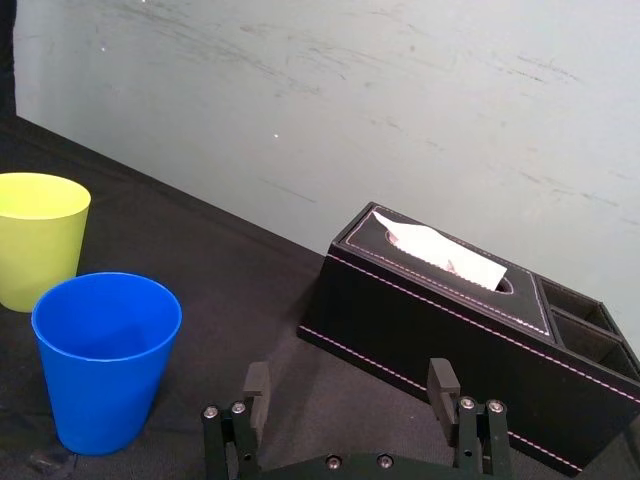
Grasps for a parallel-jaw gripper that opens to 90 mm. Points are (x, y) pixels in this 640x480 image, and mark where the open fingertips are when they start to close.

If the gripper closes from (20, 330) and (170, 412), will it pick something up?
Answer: Yes

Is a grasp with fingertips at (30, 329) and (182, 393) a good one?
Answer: Yes

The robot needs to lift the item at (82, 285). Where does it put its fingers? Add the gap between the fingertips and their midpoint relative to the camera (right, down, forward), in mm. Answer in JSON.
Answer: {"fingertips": [[4, 361], [195, 351]], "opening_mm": 85, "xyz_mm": [-109, 56, 199]}

